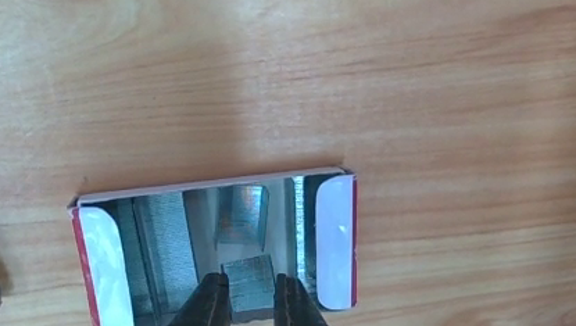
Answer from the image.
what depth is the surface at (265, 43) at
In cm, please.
15
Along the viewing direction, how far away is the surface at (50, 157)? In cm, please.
14
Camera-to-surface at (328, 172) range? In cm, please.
15
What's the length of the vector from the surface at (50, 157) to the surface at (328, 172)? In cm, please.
7
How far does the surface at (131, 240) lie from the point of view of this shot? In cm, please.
15
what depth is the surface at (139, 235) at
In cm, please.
15
